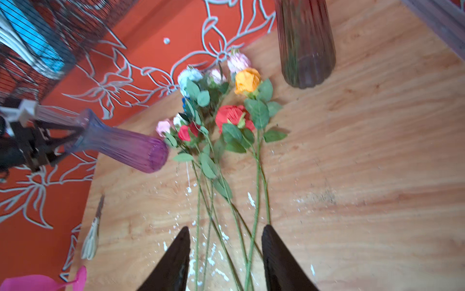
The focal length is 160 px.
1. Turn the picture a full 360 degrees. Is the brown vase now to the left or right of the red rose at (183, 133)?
right
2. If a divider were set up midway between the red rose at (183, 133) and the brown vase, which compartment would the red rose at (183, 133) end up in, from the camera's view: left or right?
left
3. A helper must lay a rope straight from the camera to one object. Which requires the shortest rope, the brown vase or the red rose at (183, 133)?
the brown vase
